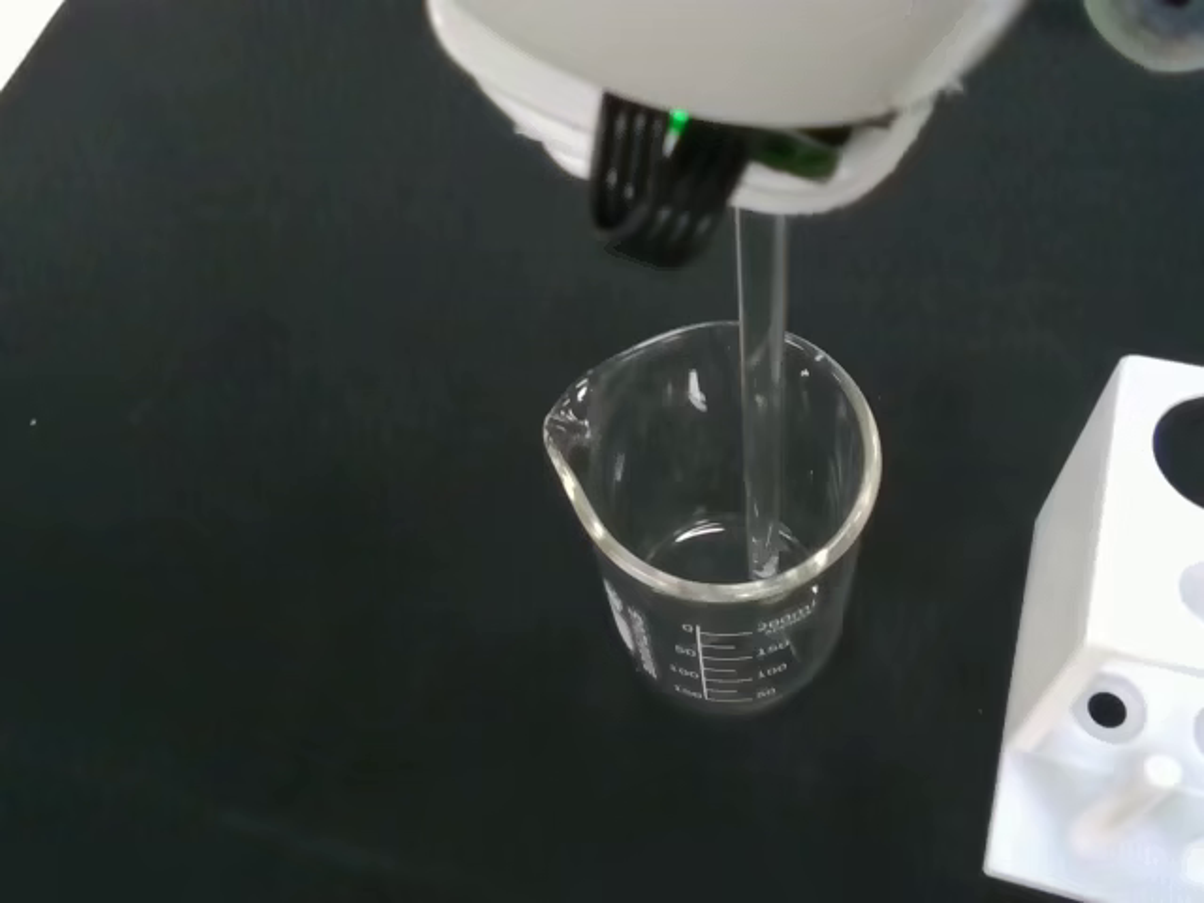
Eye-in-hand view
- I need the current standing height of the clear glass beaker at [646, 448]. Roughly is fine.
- 10 cm
